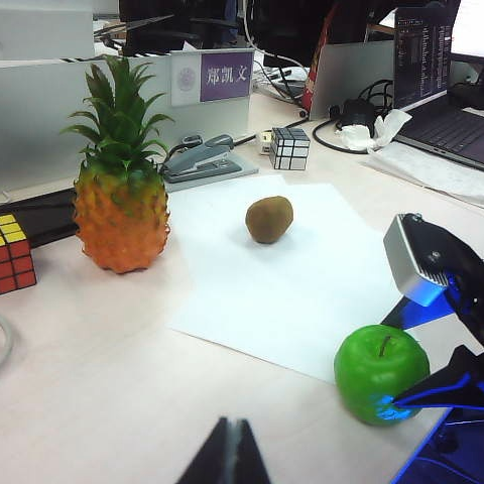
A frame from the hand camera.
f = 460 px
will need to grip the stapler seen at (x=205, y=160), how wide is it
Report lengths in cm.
5.1 centimeters
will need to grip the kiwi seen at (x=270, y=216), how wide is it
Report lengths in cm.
6.3 centimeters
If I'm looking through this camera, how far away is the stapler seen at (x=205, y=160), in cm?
73.8 centimeters
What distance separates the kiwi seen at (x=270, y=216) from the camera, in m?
0.586 meters
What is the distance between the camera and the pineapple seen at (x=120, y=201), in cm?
46.7 centimeters
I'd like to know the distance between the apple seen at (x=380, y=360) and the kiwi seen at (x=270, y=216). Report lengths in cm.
26.7 centimeters
